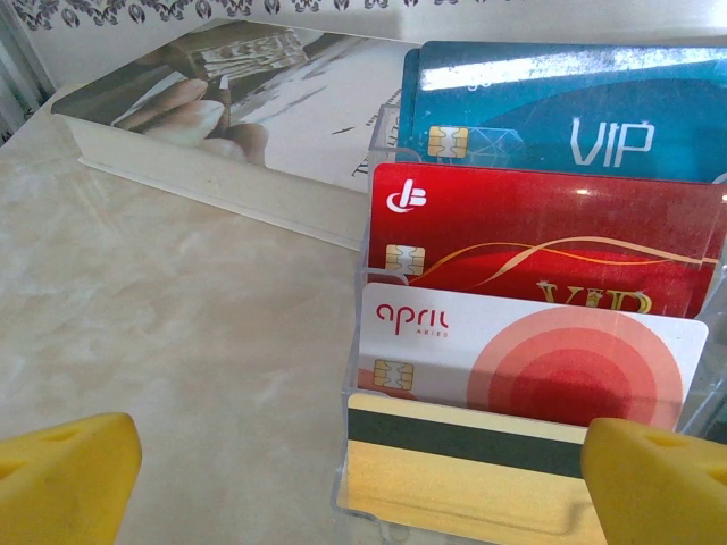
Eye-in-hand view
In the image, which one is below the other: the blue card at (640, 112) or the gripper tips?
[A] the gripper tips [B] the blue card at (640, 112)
[A] the gripper tips

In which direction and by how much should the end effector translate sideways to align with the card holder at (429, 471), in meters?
0.020m to the right

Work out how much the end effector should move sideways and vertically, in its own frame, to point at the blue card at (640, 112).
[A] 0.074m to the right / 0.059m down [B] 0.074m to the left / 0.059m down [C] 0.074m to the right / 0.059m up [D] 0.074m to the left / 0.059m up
[C] 0.074m to the right / 0.059m up

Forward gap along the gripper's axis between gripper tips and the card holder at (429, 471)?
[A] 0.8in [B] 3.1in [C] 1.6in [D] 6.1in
[A] 0.8in

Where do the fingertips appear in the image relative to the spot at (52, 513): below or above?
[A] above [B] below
[A] above

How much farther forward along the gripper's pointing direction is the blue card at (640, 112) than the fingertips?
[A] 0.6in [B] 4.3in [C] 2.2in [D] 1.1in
[C] 2.2in

